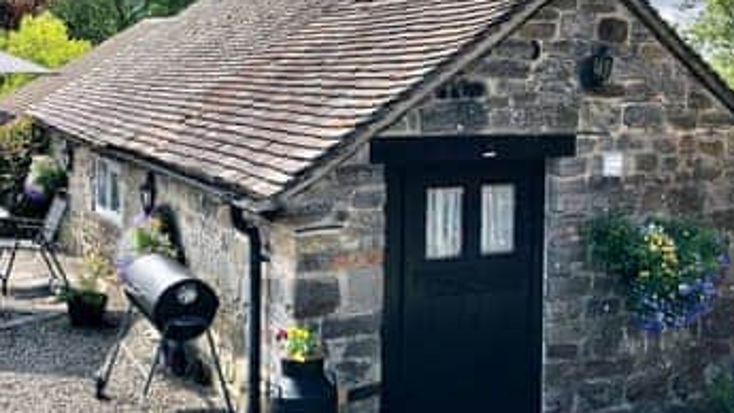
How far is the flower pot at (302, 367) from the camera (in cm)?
646.5
